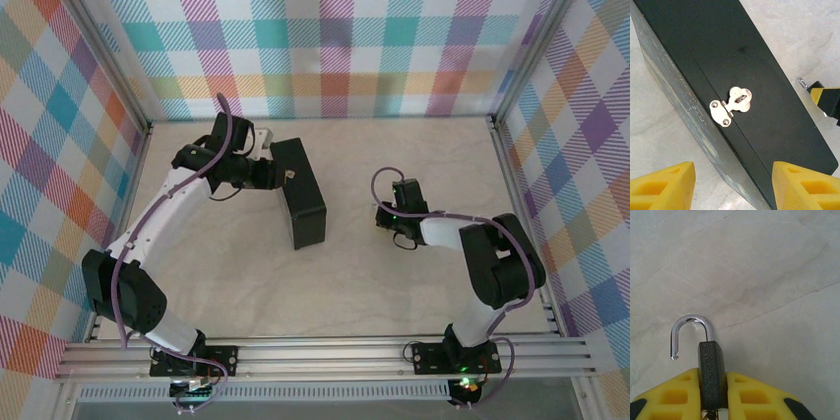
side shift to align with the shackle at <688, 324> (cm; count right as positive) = -2
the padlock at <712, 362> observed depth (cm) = 8
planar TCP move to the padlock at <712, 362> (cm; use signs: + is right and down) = [0, -2]
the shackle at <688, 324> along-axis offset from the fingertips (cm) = 4
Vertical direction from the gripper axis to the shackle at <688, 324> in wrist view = up
